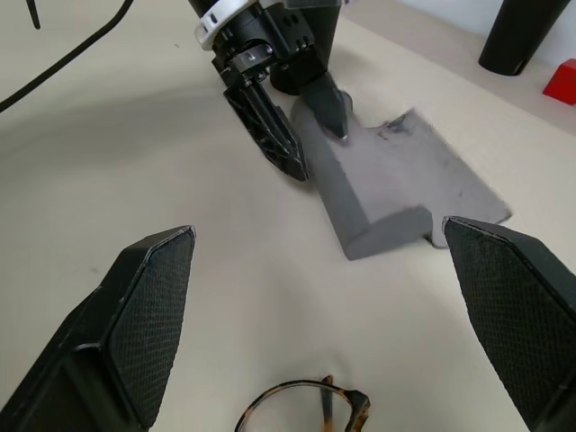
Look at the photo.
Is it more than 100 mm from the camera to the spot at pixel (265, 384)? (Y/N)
Y
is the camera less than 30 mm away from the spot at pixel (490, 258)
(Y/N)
N
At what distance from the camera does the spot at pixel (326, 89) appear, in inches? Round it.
approx. 11 in
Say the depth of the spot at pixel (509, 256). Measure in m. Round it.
approx. 0.07 m
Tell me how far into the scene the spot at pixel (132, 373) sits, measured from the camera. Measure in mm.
approx. 62 mm
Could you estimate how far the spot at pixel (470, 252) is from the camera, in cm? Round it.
approx. 9 cm
